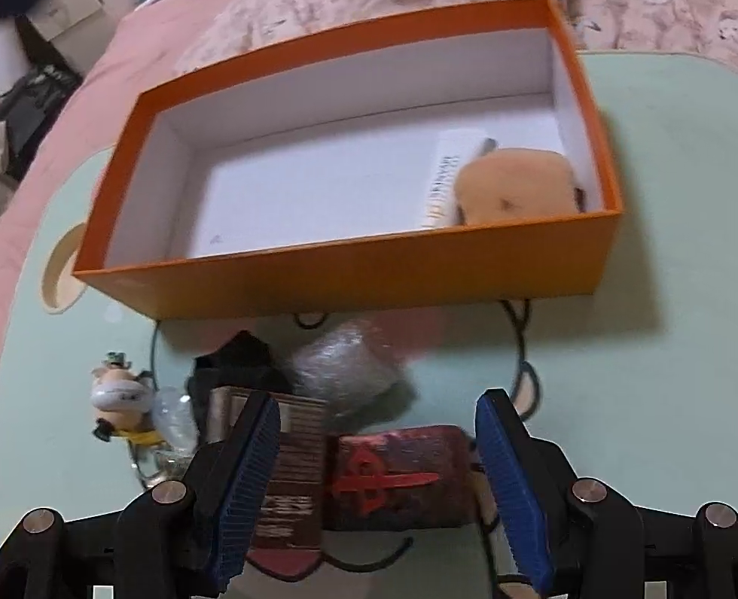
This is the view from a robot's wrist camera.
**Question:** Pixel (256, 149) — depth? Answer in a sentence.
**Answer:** The camera is 280 mm from pixel (256, 149).

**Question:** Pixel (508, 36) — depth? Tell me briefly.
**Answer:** Depth: 197 mm.

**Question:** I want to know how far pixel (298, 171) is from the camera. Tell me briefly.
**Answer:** Around 262 mm.

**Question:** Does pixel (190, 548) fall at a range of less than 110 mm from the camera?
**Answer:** yes

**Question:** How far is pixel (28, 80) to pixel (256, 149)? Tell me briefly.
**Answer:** Roughly 1691 mm in a straight line.

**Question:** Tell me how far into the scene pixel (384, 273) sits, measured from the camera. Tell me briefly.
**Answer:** About 175 mm.

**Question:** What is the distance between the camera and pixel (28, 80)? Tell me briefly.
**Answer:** Close to 1239 mm.

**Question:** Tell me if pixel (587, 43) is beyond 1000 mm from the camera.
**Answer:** no

